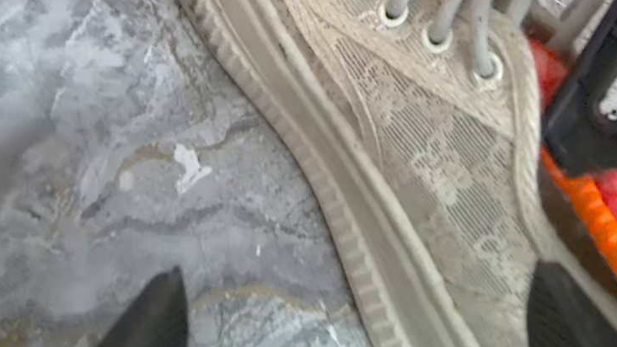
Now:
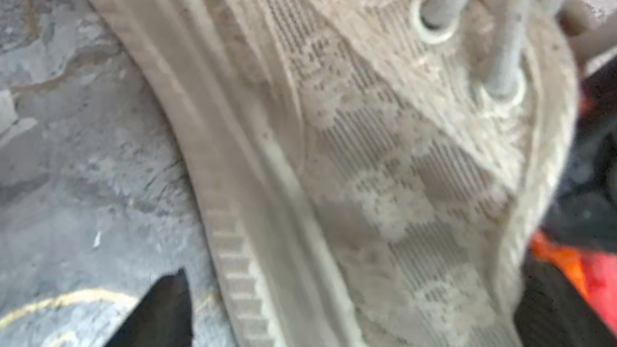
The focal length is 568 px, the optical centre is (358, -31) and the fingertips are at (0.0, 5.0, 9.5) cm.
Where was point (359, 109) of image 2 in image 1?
[404, 107]
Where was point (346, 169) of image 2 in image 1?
[406, 153]
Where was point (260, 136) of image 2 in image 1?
[352, 146]
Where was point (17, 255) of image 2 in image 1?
[208, 256]
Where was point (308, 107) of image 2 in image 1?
[374, 113]
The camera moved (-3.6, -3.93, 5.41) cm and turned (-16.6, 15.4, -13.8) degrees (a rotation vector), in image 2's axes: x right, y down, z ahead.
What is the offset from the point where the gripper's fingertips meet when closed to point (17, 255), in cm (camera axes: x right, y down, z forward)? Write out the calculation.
Same point in image 1: (208, 256)
Lens distortion: small
With the camera's turn undone = (208, 256) rotated by (16.6, -15.4, 13.8) degrees = (2, 32)
Disparity in y = 32 - 255 = -223 px
Pixels from centre = 32 - (-31) = 63 px
Depth = (focal length * move down - pixels from centre * move ahead) / disparity = (568 * (-3.93) - 63 * 5.41) / (-223) = (-2232.24 - 340.83) / (-223) = -2573.07 / (-223) = 11.5 cm
Right of the camera ≈ -6.9 cm
Down from the camera ≈ 5.4 cm
From the fingertips = (right, down, depth) - fingertips = (-6.9, 5.4, 11.5) - (0.0, 5.0, 9.5) = (-6.9, 0.4, 2.0) cm
Would closing now pinch that exact spot? no
